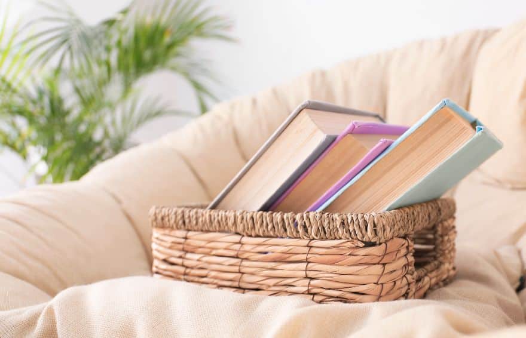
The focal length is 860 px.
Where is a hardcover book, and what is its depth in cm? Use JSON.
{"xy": [419, 163], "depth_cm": 69.9}
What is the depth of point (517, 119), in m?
1.054
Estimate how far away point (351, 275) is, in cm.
67.4
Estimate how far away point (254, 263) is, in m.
0.722
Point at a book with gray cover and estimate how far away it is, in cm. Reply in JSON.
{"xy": [304, 162], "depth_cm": 71.7}
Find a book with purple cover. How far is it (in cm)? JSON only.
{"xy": [330, 168], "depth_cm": 73.1}
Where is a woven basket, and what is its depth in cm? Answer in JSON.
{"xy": [308, 251], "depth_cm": 69.0}
